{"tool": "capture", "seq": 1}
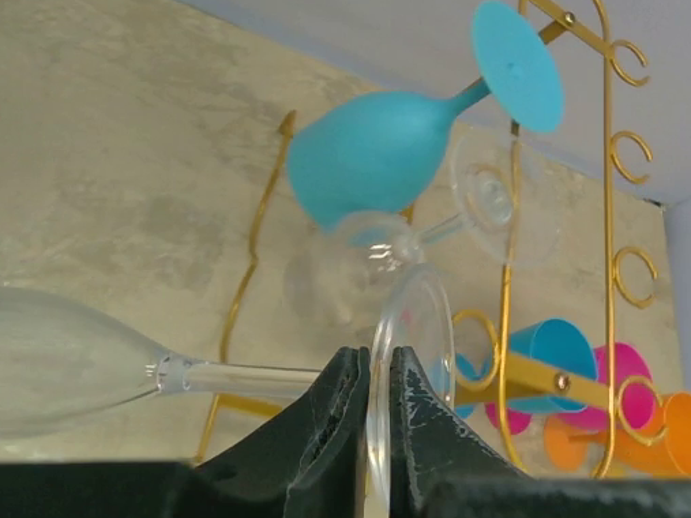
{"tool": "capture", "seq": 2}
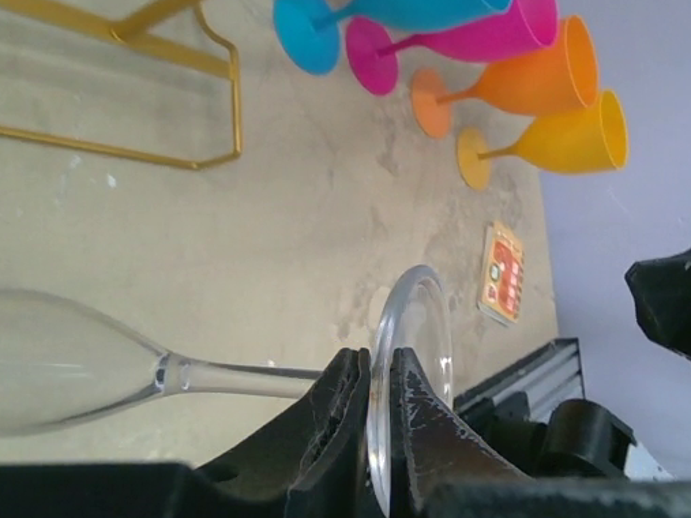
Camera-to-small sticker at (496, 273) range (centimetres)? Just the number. 68.2
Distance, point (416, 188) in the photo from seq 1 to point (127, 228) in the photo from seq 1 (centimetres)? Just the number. 28.4
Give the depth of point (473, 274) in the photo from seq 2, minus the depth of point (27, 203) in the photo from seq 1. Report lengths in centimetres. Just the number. 15.4
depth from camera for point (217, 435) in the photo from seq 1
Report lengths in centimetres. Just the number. 51.5
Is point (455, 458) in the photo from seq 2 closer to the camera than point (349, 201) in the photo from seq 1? yep
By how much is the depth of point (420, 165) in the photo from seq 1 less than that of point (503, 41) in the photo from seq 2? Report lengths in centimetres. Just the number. 8.6
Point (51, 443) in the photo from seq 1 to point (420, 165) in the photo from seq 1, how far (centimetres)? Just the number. 34.5
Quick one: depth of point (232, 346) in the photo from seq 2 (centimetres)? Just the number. 40.9
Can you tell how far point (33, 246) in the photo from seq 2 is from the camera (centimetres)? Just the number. 32.3
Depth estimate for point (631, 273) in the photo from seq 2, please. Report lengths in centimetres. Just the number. 33.0
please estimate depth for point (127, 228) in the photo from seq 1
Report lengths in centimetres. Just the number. 53.0
